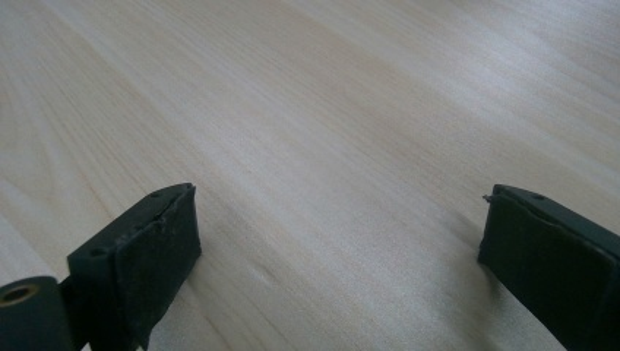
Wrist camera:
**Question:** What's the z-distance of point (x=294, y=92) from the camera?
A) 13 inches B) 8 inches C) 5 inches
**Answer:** C

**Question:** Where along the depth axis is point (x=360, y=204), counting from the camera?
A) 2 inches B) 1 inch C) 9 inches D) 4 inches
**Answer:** D

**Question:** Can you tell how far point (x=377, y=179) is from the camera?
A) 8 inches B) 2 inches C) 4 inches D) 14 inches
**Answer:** C

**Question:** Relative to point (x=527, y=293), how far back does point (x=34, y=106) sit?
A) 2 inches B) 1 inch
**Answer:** A

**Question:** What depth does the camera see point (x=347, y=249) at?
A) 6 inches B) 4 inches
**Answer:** B

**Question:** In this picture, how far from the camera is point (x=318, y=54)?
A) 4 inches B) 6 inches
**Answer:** B

